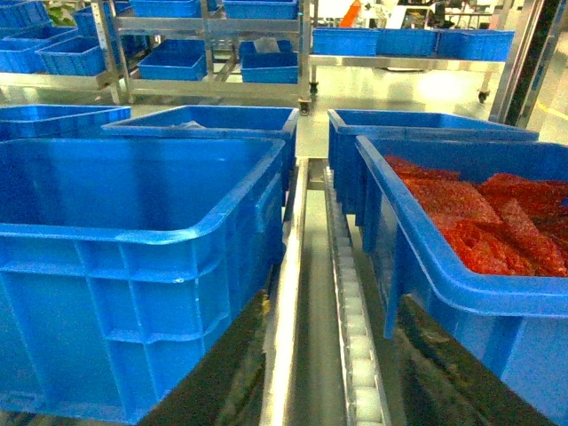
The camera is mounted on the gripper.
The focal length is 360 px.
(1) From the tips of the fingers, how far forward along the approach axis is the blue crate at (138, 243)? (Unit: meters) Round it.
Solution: 0.09 m
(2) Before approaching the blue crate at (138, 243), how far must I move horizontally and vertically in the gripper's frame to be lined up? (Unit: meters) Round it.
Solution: 0.09 m to the left and 0.04 m down
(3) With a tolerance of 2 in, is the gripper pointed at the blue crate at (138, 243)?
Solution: nope
